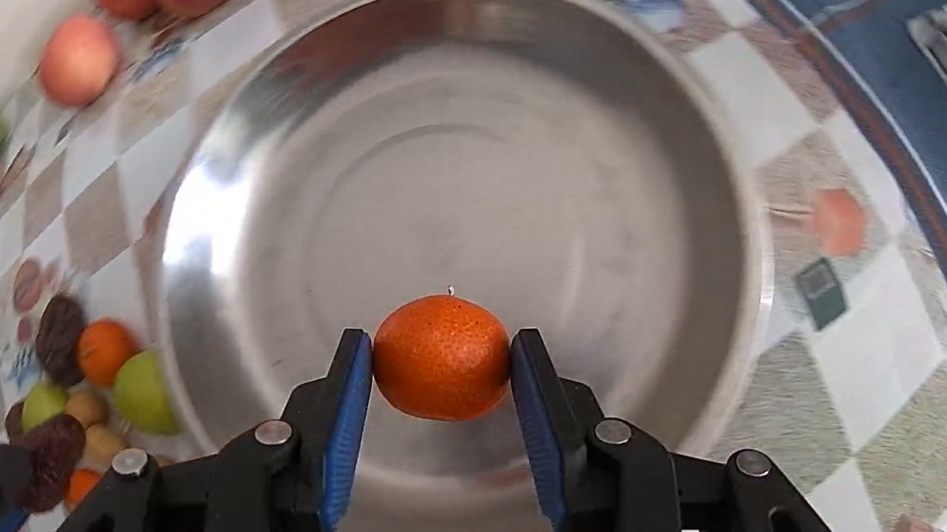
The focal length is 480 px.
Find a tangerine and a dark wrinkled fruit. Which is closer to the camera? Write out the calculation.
Tangerine: pixel (440, 351), depth ≈ 11.9 cm
Dark wrinkled fruit: pixel (62, 323), depth ≈ 21.2 cm
Compare the depths: 11.9 < 21.2
Closer: tangerine
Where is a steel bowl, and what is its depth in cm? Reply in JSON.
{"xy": [497, 139], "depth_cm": 20.2}
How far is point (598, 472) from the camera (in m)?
0.073
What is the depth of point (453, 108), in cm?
21.1
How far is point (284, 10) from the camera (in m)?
0.260
